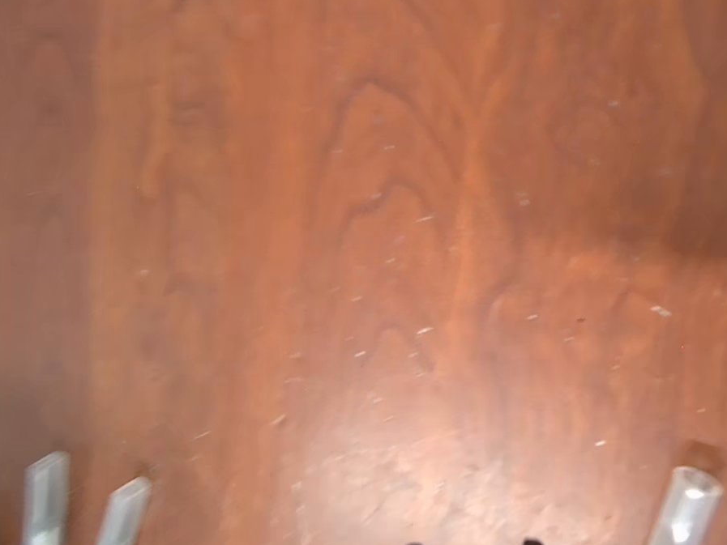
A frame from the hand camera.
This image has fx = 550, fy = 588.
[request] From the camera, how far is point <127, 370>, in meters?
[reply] 0.237 meters.
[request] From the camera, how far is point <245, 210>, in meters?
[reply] 0.205 meters.
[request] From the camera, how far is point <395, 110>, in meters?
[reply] 0.175 meters.
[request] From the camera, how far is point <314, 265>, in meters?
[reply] 0.195 meters.
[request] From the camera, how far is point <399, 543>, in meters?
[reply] 0.194 meters.
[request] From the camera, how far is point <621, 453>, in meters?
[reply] 0.156 meters.
